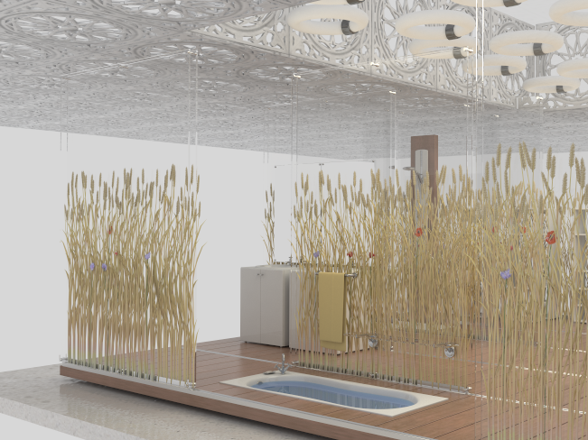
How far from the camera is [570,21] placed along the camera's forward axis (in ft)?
13.4

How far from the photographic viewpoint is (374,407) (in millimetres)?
5698

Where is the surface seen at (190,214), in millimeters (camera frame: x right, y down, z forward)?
(-802, -45, 6258)

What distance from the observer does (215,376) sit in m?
6.70

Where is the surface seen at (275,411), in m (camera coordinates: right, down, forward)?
(-0.12, 1.32, 5.54)

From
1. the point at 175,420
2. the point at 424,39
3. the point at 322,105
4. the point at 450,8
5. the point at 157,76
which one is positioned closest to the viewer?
the point at 175,420

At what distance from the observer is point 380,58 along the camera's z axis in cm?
835

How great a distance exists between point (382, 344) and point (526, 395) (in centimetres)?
227

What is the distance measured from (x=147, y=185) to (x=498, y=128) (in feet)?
10.3

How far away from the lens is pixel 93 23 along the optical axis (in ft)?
20.4

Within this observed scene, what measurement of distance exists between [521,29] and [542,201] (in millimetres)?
941

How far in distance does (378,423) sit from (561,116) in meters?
2.26

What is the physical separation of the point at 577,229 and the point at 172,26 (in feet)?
11.8

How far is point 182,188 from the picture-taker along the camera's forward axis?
621 cm

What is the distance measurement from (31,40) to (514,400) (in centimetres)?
489

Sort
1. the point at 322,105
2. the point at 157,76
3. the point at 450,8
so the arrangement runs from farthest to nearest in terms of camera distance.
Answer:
the point at 450,8 > the point at 322,105 > the point at 157,76

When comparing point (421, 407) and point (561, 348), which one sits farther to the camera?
point (421, 407)

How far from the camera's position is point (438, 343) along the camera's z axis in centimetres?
586

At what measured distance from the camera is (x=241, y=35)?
22.7 ft

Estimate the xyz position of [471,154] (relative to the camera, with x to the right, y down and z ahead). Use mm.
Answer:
(1333, -493, 5970)

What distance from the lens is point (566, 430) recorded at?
408 cm

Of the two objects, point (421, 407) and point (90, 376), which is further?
point (90, 376)

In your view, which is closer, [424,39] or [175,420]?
[175,420]
